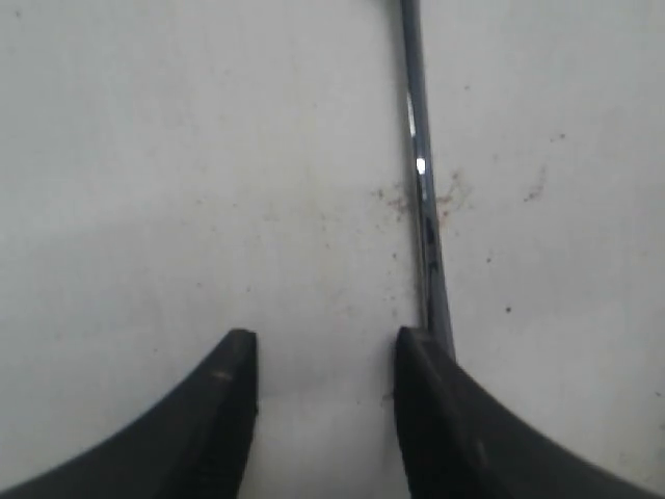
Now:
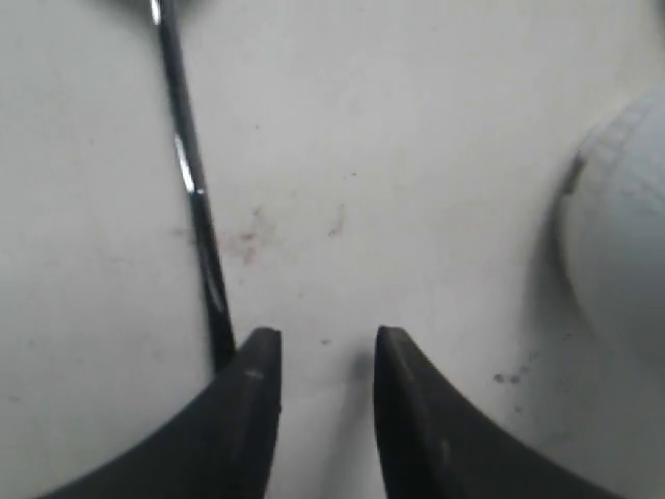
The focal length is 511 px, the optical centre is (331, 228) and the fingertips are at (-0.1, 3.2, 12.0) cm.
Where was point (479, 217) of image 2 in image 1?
out of view
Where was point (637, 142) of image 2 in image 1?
out of view
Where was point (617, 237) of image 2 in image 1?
out of view
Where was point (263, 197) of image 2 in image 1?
[464, 160]
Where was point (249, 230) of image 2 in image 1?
[447, 193]
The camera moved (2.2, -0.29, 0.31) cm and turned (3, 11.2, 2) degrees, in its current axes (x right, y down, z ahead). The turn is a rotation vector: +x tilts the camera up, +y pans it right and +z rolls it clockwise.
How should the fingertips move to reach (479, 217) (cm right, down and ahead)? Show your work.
Match in image 1: out of view, so can't triangulate
Depth by eye ~ 13.8 cm
Right of the camera = (x - centre x) * depth / focal length = (479 - 331) * 13.8 / 511 = 4.0 cm
Down from the camera = (y - centre y) * depth / focal length = (217 - 228) * 13.8 / 511 = -0.3 cm
Offset = (right, down, depth) - fingertips = (4.0, -0.3, 13.8) - (-0.1, 3.2, 12.0) = (4.1, -3.5, 1.8) cm
Would the fingertips close on that exact spot? no
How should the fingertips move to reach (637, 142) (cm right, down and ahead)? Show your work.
Match in image 1: out of view, so can't triangulate
Depth by eye ~ 11.9 cm
Right of the camera = (x - centre x) * depth / focal length = (637 - 331) * 11.9 / 511 = 7.1 cm
Down from the camera = (y - centre y) * depth / focal length = (142 - 228) * 11.9 / 511 = -2.0 cm
Offset = (right, down, depth) - fingertips = (7.1, -2.0, 11.9) - (-0.1, 3.2, 12.0) = (7.2, -5.2, -0.1) cm
Would the fingertips close on that exact spot? no
